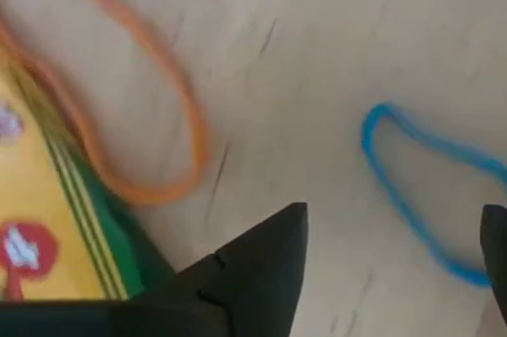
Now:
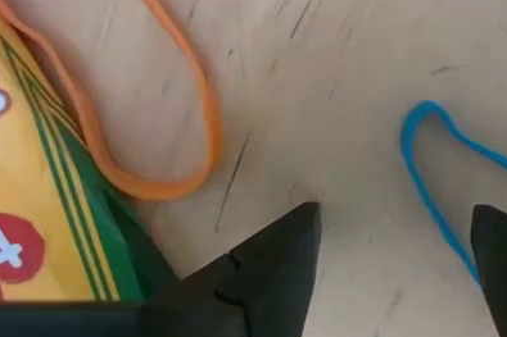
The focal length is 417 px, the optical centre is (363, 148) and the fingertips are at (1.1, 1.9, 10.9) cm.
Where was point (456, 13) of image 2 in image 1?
[401, 26]
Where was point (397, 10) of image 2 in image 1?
[350, 27]
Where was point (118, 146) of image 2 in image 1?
[115, 157]
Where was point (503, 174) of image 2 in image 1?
[455, 163]
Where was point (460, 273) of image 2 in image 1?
[425, 255]
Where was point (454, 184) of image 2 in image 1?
[410, 173]
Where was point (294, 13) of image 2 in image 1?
[262, 34]
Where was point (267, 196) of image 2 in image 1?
[250, 196]
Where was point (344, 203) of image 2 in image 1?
[317, 200]
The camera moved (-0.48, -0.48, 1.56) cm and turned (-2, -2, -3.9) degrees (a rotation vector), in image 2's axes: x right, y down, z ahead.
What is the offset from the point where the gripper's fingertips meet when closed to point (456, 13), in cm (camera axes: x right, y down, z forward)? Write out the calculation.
In image 1: (401, 26)
Lens distortion: small
Without the rotation = (401, 26) rotated by (2, 2, 3.9) degrees = (425, 13)
Shift in x = 425 - 456 = -31 px
Pixels from centre = 425 - 363 = 62 px
Depth = (focal length · move right - pixels from centre · move ahead) / shift = (417 · (-0.48) - 62 · 1.56) / (-31) = (-200.16 - 96.72) / (-31) = -296.88 / (-31) = 9.6 cm
Right of the camera = (x - centre x) · depth / focal length = (456 - 363) · 9.6 / 417 = 2.1 cm
Down from the camera = (y - centre y) · depth / focal length = (13 - 148) · 9.6 / 417 = -3.1 cm
Offset = (right, down, depth) - fingertips = (2.1, -3.1, 9.6) - (1.1, 1.9, 10.9) = (1.0, -5.0, -1.3) cm
Between the fingers? no
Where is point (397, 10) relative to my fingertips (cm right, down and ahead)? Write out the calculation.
In image 1: (350, 27)
Lens distortion: small
Without the rotation = (350, 27) rotated by (2, 2, 3.9) degrees = (373, 11)
Shift in x = 373 - 397 = -24 px
Pixels from centre = 373 - 363 = 10 px
Depth = (focal length · move right - pixels from centre · move ahead) / shift = (417 · (-0.48) - 10 · 1.56) / (-24) = (-200.16 - 15.6) / (-24) = -215.76 / (-24) = 9.0 cm
Right of the camera = (x - centre x) · depth / focal length = (397 - 363) · 9.0 / 417 = 0.7 cm
Down from the camera = (y - centre y) · depth / focal length = (10 - 148) · 9.0 / 417 = -3.0 cm
Offset = (right, down, depth) - fingertips = (0.7, -3.0, 9.0) - (1.1, 1.9, 10.9) = (-0.4, -4.9, -1.9) cm
Between the fingers? no
